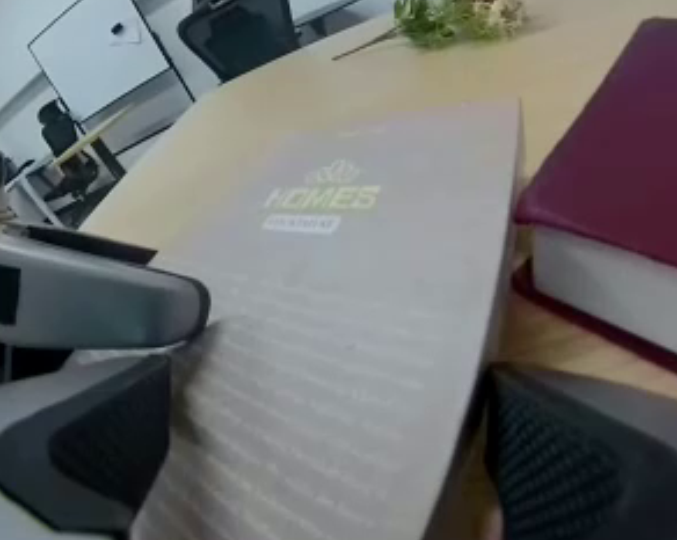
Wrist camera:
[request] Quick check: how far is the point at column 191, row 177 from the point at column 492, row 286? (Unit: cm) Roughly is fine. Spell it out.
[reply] thirty-seven centimetres
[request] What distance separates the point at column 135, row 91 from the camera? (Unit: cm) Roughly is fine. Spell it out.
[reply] two hundred fifty-two centimetres
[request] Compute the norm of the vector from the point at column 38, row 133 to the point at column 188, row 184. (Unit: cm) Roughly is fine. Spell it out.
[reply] four hundred ten centimetres
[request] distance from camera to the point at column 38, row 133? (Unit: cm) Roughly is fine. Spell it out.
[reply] two hundred eighty centimetres
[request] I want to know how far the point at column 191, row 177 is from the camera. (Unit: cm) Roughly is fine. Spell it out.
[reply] thirty-eight centimetres
